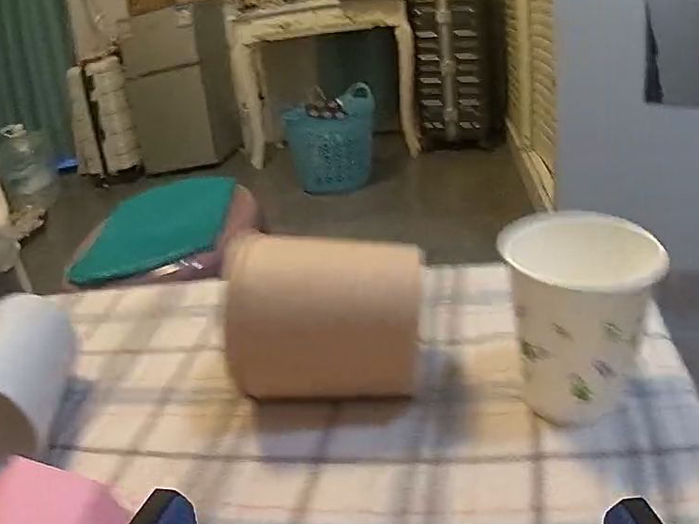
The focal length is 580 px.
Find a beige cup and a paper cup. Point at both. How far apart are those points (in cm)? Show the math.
Beige cup: pixel (323, 316), depth ≈ 25.4 cm
Paper cup: pixel (581, 321), depth ≈ 22.7 cm
Gap in the image plane ≈ 10.7 cm
Depth gap = 25.4 - 22.7 = 2.7 cm
Distance = √(gap in the image plane² + depth gap²) = √(10.7² + 2.7²) = 11.0 cm
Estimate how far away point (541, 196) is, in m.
1.627
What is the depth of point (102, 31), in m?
2.505
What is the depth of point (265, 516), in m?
0.238
